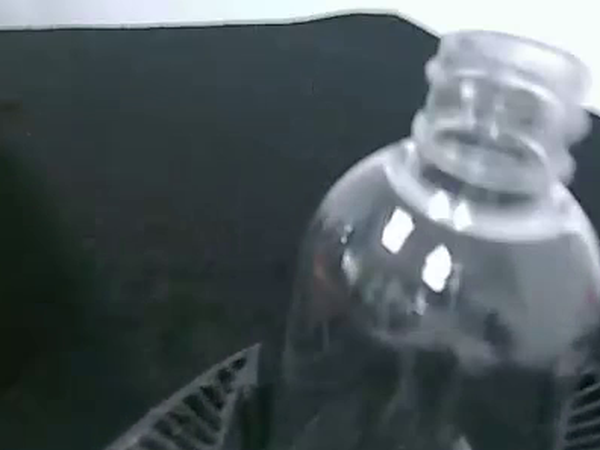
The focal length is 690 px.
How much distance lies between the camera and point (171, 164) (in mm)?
261

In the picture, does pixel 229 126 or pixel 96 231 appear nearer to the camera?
pixel 96 231

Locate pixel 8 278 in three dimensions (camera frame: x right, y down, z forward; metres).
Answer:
(-0.082, 0.015, 0.198)

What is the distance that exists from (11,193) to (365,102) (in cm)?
17.9

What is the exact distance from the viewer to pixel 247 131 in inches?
11.56

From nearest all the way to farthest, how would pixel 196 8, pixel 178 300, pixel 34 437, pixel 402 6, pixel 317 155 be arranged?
pixel 34 437 < pixel 178 300 < pixel 317 155 < pixel 402 6 < pixel 196 8

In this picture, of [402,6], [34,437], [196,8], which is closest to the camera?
[34,437]

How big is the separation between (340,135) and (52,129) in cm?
11.7

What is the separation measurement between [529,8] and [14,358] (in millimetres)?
401

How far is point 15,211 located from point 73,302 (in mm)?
49

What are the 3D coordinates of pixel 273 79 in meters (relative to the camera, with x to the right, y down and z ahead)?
(-0.013, -0.073, 0.349)

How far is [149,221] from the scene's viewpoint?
228mm

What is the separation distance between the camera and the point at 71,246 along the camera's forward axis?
0.213 meters

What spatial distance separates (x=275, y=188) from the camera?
0.841 ft

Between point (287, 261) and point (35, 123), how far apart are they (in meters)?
0.122

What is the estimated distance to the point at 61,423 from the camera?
0.160 meters

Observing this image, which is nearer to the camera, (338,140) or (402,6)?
(338,140)

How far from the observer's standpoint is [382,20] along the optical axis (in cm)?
50.8

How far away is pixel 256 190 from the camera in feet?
0.832

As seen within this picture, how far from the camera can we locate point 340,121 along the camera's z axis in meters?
0.317

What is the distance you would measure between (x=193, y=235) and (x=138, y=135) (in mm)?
70

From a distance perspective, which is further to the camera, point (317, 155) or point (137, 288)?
point (317, 155)

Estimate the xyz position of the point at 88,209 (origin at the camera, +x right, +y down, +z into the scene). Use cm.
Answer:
(-6.9, -0.5, 22.9)
